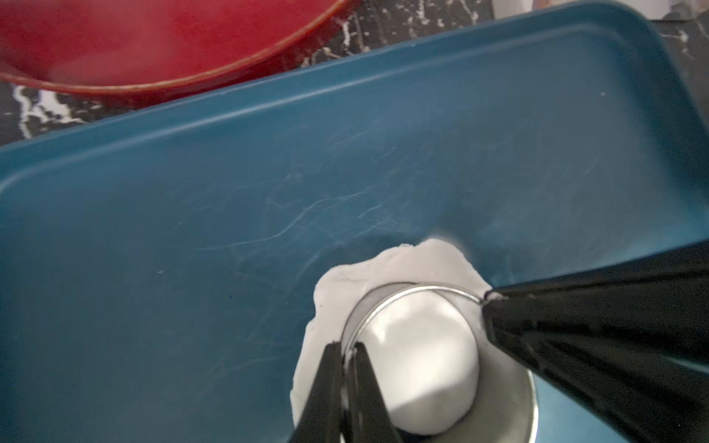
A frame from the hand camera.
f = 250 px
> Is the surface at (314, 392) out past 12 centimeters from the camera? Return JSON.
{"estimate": false}
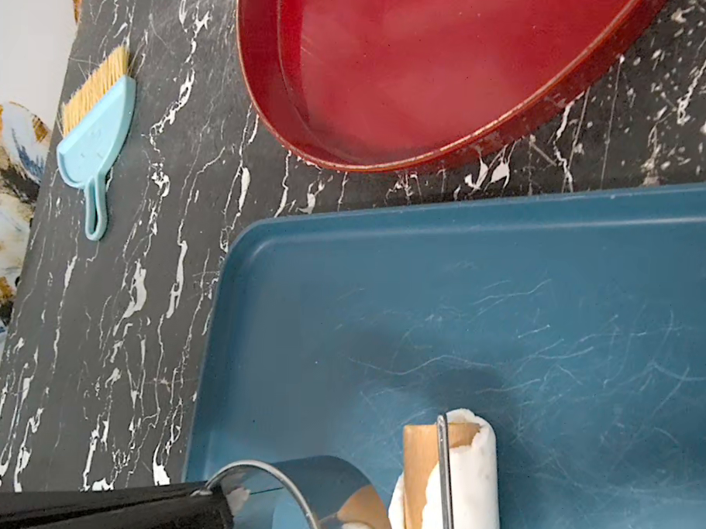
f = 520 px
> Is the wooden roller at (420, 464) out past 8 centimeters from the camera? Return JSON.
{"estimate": true}
